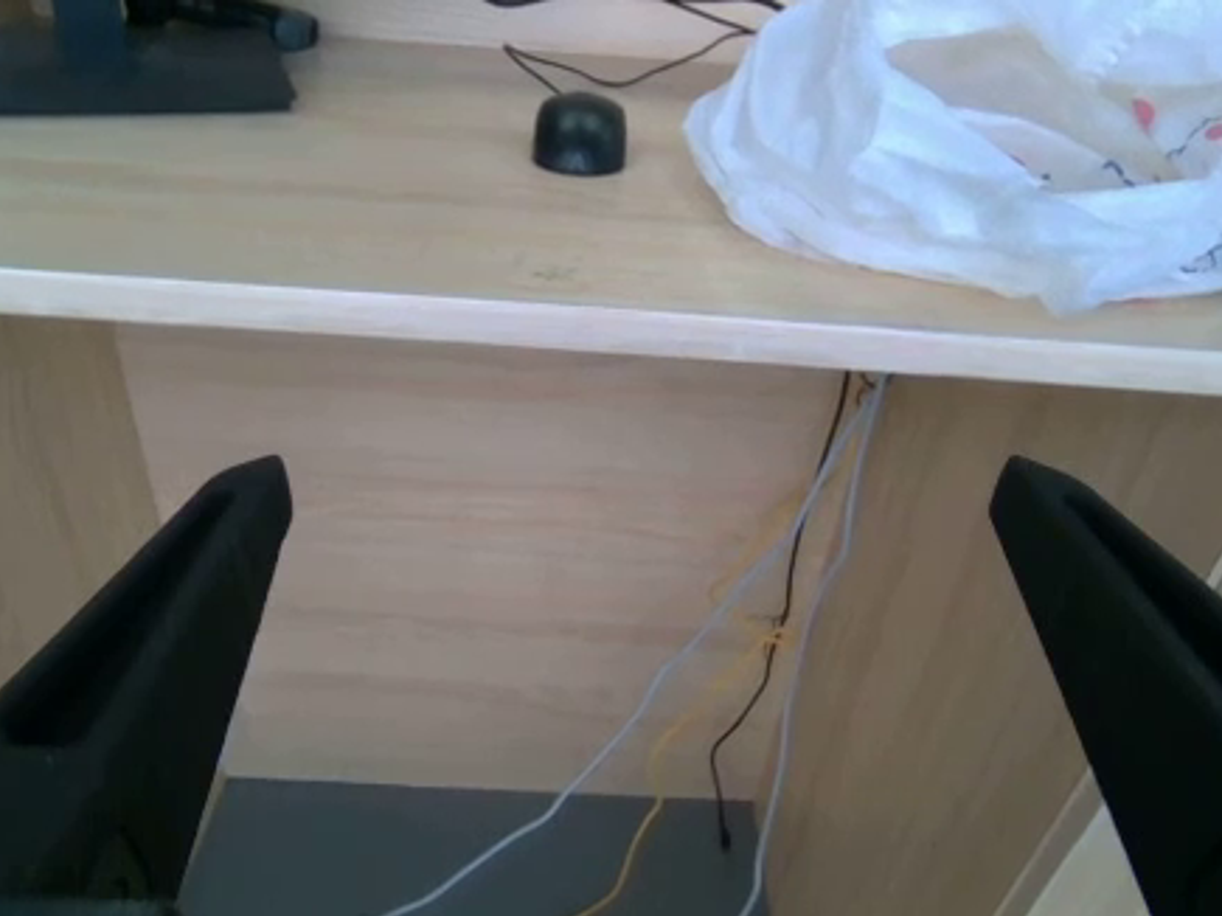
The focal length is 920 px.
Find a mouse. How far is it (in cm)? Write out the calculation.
Location: (577, 139)
Endpoints: (535, 134), (625, 134)
Apparent span = 625 − 535 = 90 px
True span ≈ 4.9 cm
Distance from the camera = focal length × true span / apparent span = 920 × 4.9 / 90 = 50.1 cm
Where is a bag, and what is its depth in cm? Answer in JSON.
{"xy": [1052, 155], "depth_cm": 50.9}
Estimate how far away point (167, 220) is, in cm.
40.8
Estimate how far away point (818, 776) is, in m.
1.01
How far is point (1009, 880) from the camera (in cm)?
62.4
